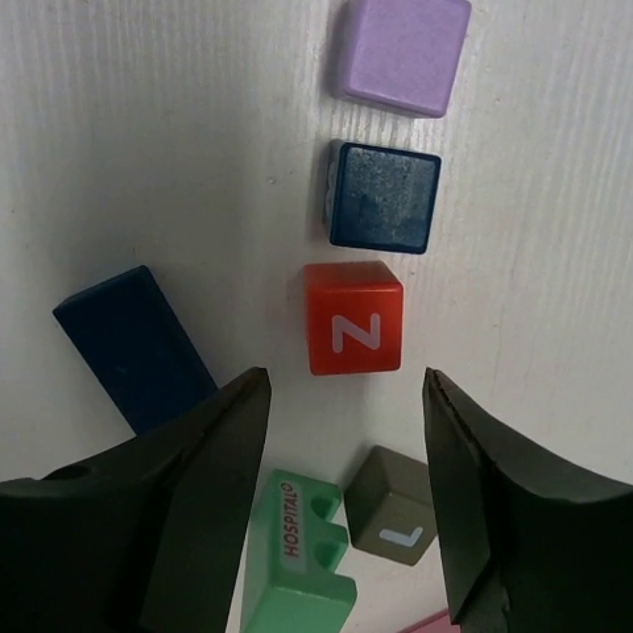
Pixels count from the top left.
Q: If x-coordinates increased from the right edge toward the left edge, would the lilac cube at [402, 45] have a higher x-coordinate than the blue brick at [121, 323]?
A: no
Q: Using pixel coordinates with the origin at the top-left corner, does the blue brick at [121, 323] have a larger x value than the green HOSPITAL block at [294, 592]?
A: no
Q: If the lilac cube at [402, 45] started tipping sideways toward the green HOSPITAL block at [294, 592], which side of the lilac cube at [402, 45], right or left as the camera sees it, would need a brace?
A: left
